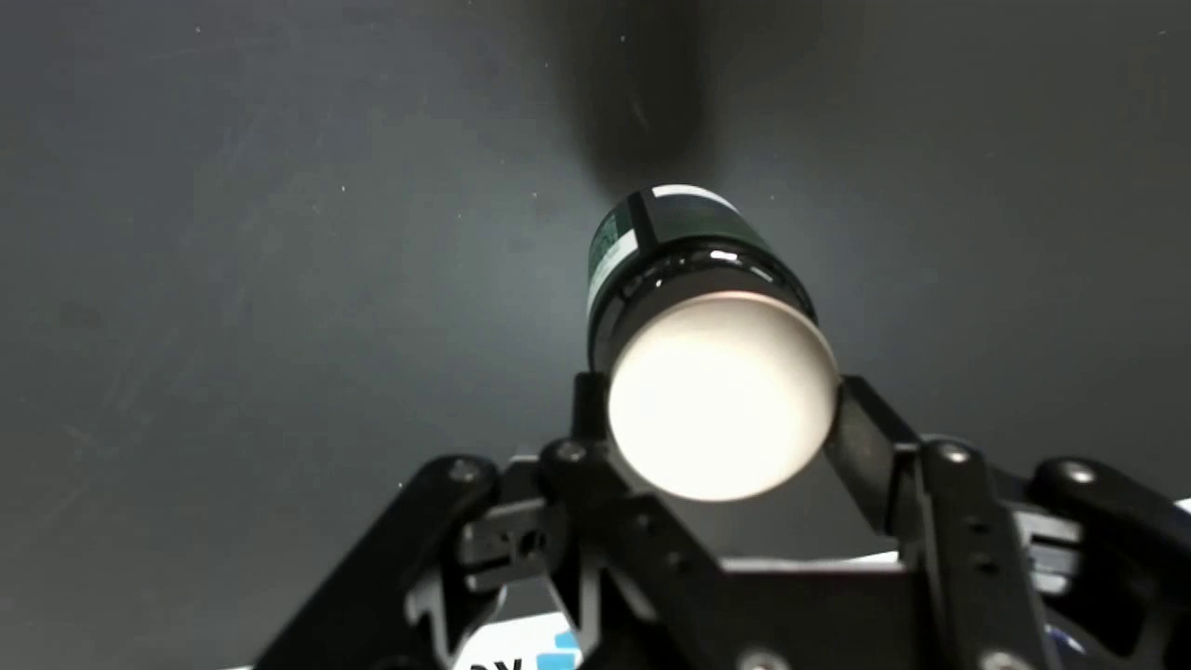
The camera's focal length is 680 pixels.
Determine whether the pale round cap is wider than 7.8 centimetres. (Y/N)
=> N
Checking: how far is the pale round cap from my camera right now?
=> Along the camera's viewing axis, the pale round cap is 15.5 centimetres out.
